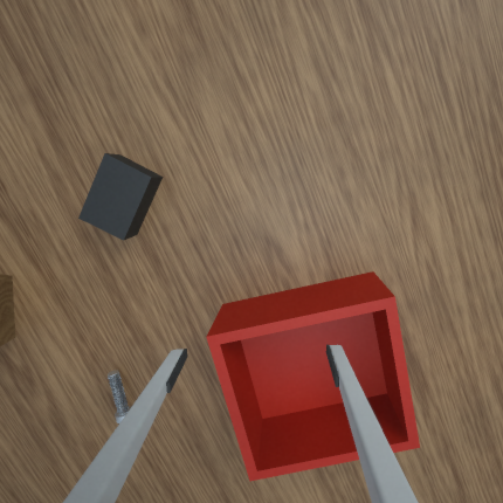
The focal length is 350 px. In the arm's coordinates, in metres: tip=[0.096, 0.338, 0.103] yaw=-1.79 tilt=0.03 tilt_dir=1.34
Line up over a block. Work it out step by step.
Block: at (119, 197)
Where the gripper would land: (268, 288)
Error right in the image ≈ -0.088 m
Error up in the image ≈ 0.067 m
Image right, in the arm's axes = (cos(yaw), sin(yaw)) = (cos(-1.79), sin(-1.79)) = (-0.217, -0.976)
Image up, in the arm's axes = (-sin(yaw), cos(yaw)) = (0.976, -0.217)
Move = error right × image right + error up × image up = -0.088 × (-0.217, -0.976) + 0.067 × (0.976, -0.217) = (0.084, 0.071) m
Goal = tip + move = (0.096, 0.338) + (0.084, 0.071) = (0.180, 0.409) m
Length of the move = √(0.084² + 0.071²) = 0.110 m
Lined up already (within 0.02 m)? 0.110 ≥ 0.02, so no
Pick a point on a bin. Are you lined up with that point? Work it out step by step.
Bin: at (297, 378)
Where the gripper would land: (268, 288)
Error right in the image ≈ 0.021 m
Error up in the image ≈ -0.070 m
Image right, in the arm's axes = (cos(yaw), sin(yaw)) = (cos(-1.79), sin(-1.79)) = (-0.217, -0.976)
Image up, in the arm's axes = (-sin(yaw), cos(yaw)) = (0.976, -0.217)
Move = error right × image right + error up × image up = 0.021 × (-0.217, -0.976) + (-0.070) × (0.976, -0.217) = (-0.073, -0.005) m
Goal = tip + move = (0.096, 0.338) + (-0.073, -0.005) = (0.023, 0.333) m
Length of the move = √((-0.073)² + (-0.005)²) = 0.073 m
Lined up (within 0.02 m)? 0.073 ≥ 0.02, so no
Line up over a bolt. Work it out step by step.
Bolt: at (118, 395)
Where the gripper would land: (268, 288)
Error right in the image ≈ -0.110 m
Error up in the image ≈ -0.079 m
Image right, in the arm's axes = (cos(yaw), sin(yaw)) = (cos(-1.79), sin(-1.79)) = (-0.217, -0.976)
Image up, in the arm's axes = (-sin(yaw), cos(yaw)) = (0.976, -0.217)
Move = error right × image right + error up × image up = -0.110 × (-0.217, -0.976) + (-0.079) × (0.976, -0.217) = (-0.053, 0.125) m
Goal = tip + move = (0.096, 0.338) + (-0.053, 0.125) = (0.043, 0.463) m
Length of the move = √((-0.053)² + 0.125²) = 0.136 m
Lined up already (within 0.02 m)? 0.136 ≥ 0.02, so no
